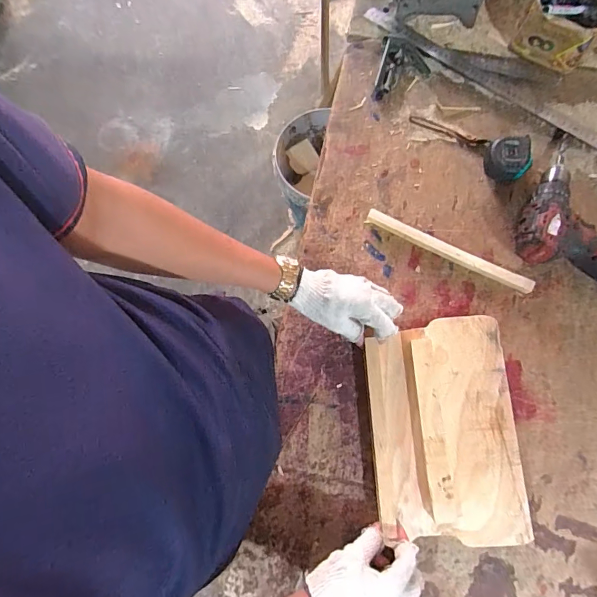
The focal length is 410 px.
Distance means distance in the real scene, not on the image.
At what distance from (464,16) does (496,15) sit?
6.8 centimetres

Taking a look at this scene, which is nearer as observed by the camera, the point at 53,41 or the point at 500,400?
the point at 500,400

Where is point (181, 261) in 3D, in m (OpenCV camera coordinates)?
(-0.125, -0.039, 0.439)

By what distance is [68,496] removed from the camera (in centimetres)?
21.9

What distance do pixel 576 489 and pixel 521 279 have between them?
27.8cm

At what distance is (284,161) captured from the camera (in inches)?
48.31

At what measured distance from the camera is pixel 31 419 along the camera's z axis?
20.3cm

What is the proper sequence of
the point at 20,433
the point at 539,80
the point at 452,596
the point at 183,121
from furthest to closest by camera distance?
the point at 183,121 > the point at 539,80 > the point at 452,596 > the point at 20,433

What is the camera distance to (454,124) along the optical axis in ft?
2.105

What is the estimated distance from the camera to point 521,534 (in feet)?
1.669

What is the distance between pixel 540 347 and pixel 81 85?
5.609 ft

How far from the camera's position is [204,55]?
1542mm

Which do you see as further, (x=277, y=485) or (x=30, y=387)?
(x=277, y=485)

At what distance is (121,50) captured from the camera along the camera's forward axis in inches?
61.49

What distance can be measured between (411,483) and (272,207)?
1057 millimetres

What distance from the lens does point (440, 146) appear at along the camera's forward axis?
2.088 feet

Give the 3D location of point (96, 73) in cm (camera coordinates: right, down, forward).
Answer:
(-75.7, -83.9, 154.1)

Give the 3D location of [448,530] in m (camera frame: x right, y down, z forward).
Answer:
(0.189, 0.293, 0.520)

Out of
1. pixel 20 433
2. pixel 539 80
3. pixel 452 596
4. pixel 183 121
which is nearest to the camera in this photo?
pixel 20 433

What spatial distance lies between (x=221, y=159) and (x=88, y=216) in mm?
1180

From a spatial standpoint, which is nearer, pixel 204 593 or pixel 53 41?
pixel 204 593

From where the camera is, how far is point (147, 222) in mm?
412

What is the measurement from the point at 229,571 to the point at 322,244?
0.464 meters
